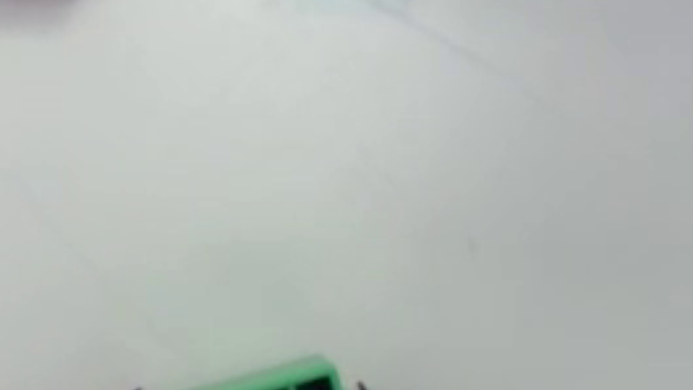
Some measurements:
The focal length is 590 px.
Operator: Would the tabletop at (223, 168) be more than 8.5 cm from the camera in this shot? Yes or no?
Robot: yes
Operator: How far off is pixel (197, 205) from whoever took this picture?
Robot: 11.3 cm
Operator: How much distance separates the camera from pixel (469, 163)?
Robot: 12.4 cm
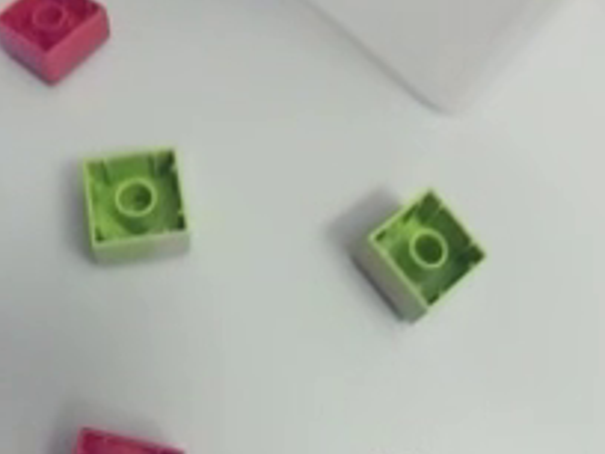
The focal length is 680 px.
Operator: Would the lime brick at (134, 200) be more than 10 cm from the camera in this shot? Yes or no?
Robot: yes
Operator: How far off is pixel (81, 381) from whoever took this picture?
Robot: 20.9 cm
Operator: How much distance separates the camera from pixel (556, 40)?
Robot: 29.9 cm
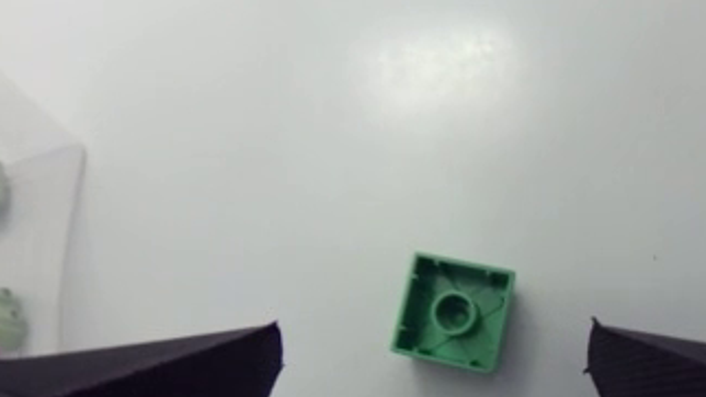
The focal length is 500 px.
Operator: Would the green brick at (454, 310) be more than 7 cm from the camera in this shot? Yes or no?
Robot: yes
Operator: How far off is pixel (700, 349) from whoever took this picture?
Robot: 6.3 cm
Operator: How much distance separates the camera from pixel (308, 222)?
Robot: 19.3 cm
